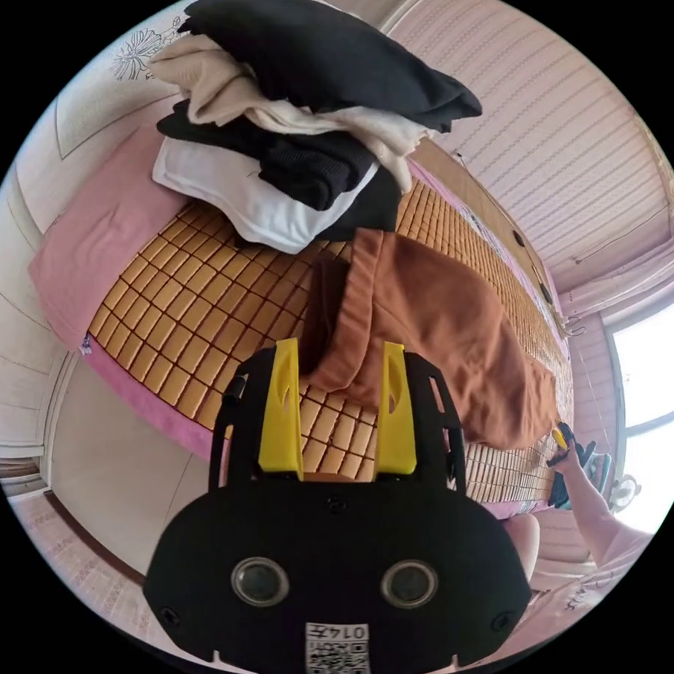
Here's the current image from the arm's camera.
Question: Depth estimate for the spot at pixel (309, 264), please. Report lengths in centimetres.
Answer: 31.8

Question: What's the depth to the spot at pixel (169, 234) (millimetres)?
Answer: 244

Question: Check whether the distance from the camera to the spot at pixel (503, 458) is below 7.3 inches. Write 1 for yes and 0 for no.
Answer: 0

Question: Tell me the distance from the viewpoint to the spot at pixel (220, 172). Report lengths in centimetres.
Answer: 17.7

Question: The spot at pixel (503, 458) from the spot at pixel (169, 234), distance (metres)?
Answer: 0.825

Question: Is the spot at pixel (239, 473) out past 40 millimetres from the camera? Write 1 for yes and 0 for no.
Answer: 1

